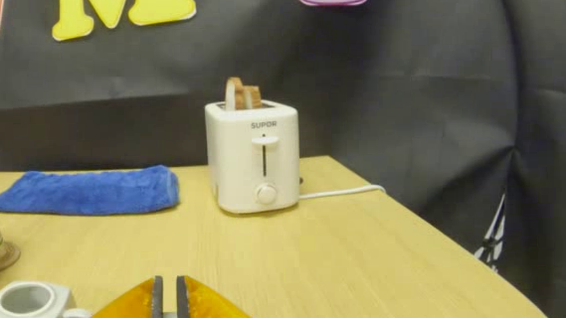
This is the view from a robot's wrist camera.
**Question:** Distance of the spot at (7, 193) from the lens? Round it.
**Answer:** 43 cm

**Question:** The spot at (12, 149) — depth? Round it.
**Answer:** 58 cm

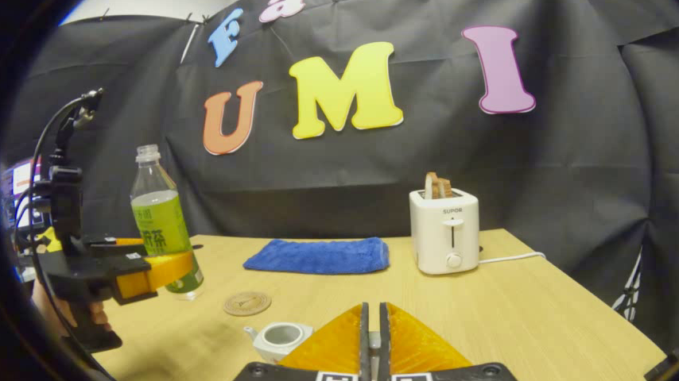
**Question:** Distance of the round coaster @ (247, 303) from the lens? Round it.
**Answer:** 40 cm

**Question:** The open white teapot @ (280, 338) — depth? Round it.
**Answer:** 24 cm

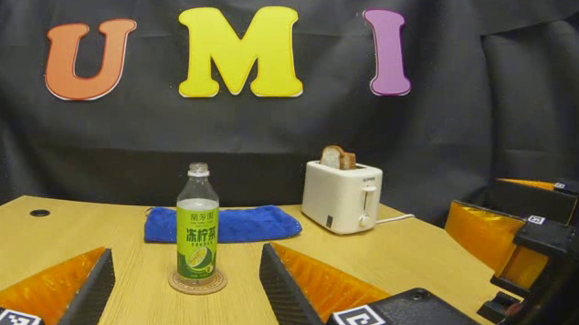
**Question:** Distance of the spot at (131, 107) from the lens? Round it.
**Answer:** 68 cm

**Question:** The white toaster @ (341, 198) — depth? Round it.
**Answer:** 60 cm

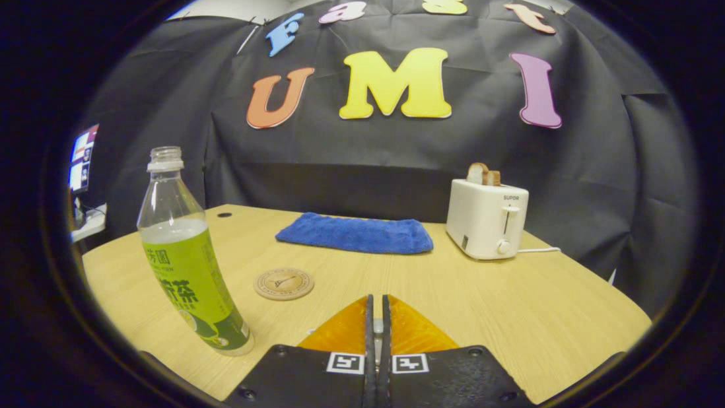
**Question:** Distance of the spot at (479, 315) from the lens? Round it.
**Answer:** 20 cm

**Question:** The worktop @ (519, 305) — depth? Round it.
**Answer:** 20 cm

